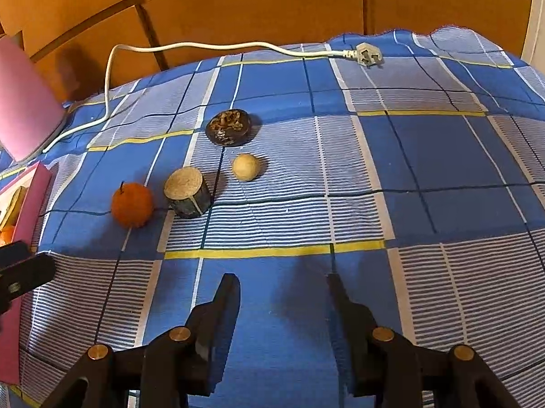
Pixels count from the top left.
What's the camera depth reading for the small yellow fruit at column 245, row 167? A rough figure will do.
about 23 centimetres
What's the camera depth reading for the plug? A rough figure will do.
about 33 centimetres
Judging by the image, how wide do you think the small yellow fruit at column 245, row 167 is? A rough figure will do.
about 2 centimetres
